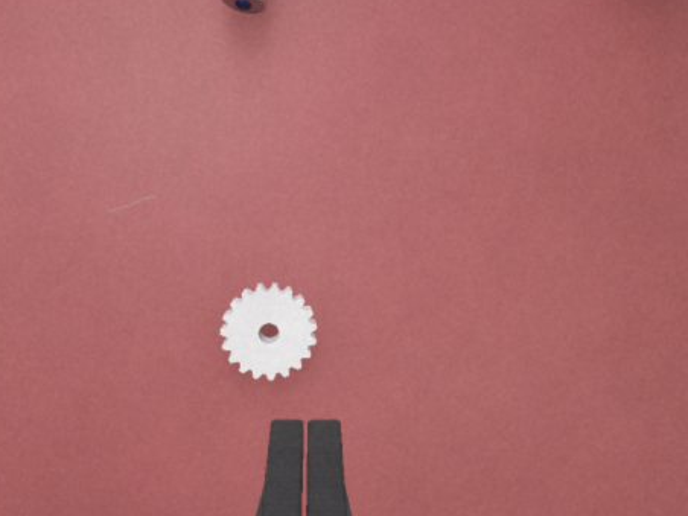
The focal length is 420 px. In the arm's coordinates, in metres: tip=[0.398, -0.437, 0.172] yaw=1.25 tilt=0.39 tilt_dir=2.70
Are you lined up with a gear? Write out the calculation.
Gear: at (265, 347)
Going straight down, the gripper lands at: (298, 336)
Offset right in the image: about -0.013 m
Offset up in the image: about -0.004 m
Image right, in the arm's axes = (cos(yaw), sin(yaw)) = (cos(1.25), sin(1.25)) = (0.315, 0.949)
Image up, in the arm's axes = (-sin(yaw), cos(yaw)) = (-0.949, 0.315)
Move = offset right * image right + offset up * image up = -0.013 * (0.315, 0.949) + (-0.004) * (-0.949, 0.315) = (0.000, -0.014) m
Goal = tip + move = (0.398, -0.437) + (0.000, -0.014) = (0.398, -0.451) m
Length of the move = sqrt(0.000^2 + (-0.014)^2) = 0.014 m
Lined up (within 0.02 m)? 0.014 < 0.02, so yes
